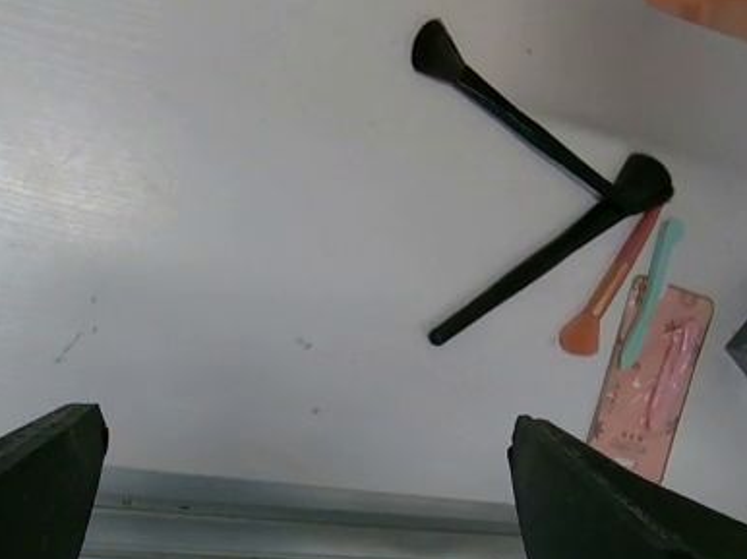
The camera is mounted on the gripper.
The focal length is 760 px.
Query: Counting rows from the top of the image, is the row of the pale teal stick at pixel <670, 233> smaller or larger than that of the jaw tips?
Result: The row number is smaller for the pale teal stick at pixel <670, 233>.
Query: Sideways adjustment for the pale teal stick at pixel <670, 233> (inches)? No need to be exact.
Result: Just about 9 inches right.
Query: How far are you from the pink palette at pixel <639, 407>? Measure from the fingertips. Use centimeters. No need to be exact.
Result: 43 centimeters in a straight line.
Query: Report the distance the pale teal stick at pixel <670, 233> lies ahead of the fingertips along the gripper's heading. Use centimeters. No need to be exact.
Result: 29 centimeters or so.
